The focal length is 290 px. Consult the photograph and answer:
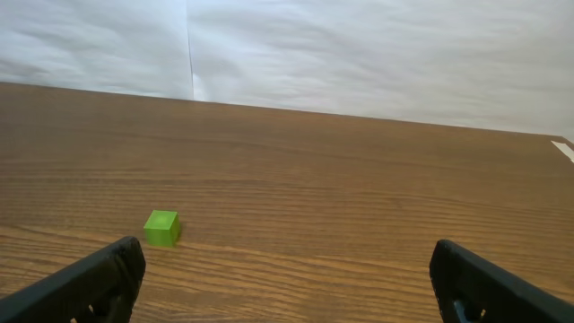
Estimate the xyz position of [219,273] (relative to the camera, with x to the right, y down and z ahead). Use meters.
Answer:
(-0.064, 0.105, 0.283)

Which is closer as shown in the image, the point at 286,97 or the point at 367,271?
the point at 367,271

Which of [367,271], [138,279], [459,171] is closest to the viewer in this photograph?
[138,279]

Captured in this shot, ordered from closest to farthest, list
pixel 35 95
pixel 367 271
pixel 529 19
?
pixel 367 271 < pixel 529 19 < pixel 35 95

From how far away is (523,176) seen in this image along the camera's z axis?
0.484 m

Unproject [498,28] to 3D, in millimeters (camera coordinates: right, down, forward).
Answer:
(383, -246, 525)

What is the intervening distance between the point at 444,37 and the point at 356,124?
8.73 inches

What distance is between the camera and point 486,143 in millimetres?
580

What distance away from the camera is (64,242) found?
0.299 m

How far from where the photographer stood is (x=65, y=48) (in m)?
0.599

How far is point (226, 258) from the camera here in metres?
0.298

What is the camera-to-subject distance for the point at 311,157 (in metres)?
0.480

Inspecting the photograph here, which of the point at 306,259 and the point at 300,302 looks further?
the point at 306,259

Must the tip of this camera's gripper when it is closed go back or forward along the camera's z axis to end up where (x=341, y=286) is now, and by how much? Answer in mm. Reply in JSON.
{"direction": "forward", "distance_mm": 183}

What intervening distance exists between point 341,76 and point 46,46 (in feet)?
1.989

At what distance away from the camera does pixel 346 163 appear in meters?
0.472

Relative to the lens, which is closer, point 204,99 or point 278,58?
point 278,58

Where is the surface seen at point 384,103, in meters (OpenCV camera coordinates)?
(0.208, -0.129, 0.619)

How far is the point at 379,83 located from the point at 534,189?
317mm

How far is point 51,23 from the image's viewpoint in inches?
22.48

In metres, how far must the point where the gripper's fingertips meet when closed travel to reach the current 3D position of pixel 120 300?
0.052

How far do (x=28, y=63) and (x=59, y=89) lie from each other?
75 millimetres

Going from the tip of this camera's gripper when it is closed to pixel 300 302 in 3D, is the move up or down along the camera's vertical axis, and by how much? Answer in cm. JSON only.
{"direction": "down", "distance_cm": 9.4}

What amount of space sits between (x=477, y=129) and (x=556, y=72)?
0.163 m

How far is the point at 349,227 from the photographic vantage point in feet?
1.155

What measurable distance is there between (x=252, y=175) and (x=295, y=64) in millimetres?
277

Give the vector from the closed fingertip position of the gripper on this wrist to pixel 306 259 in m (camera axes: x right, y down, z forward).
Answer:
(0.021, 0.069, 0.207)
